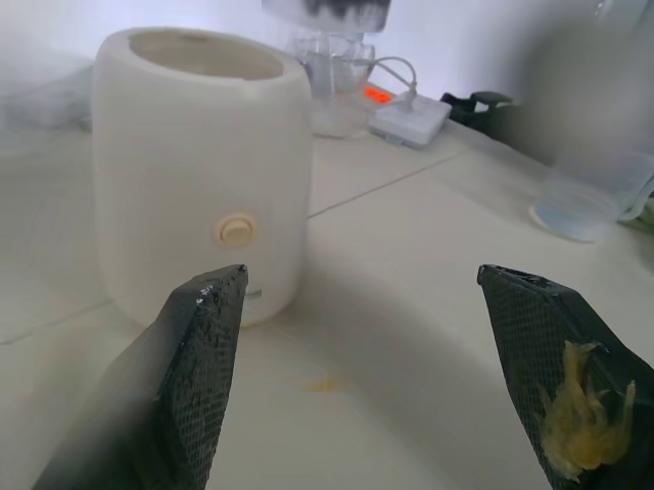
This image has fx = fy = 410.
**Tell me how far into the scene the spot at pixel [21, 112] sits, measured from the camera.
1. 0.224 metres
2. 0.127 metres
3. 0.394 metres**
3. 0.394 metres

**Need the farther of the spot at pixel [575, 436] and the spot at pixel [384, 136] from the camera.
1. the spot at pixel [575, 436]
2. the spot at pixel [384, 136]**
2. the spot at pixel [384, 136]

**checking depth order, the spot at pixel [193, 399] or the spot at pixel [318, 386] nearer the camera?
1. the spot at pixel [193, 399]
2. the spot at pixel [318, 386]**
1. the spot at pixel [193, 399]

